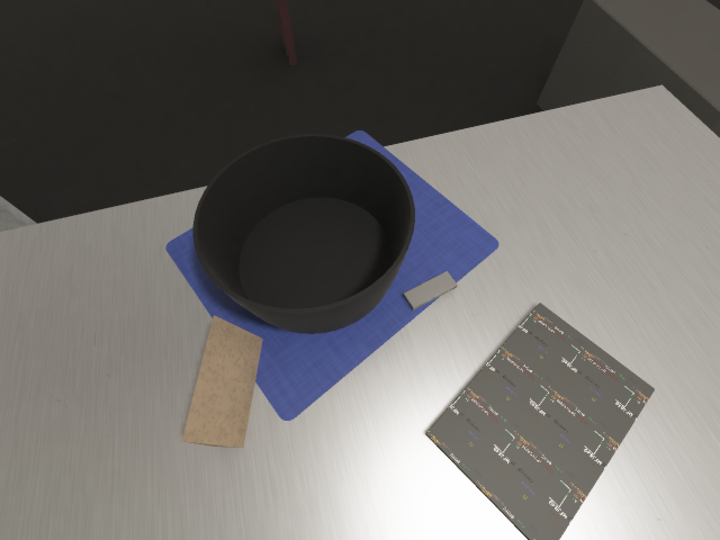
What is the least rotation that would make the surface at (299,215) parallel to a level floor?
Approximately 0°
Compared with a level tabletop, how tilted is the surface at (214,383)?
Approximately 66°
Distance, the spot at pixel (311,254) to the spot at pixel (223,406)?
Approximately 0.208m
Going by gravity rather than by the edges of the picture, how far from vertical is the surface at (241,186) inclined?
Approximately 8°
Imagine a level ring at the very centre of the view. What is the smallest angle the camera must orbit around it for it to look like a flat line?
Approximately 61°
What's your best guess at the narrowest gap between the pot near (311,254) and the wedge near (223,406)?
Approximately 0.019m
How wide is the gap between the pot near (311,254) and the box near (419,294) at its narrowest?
Approximately 0.018m
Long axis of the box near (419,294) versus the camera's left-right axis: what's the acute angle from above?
Approximately 28°
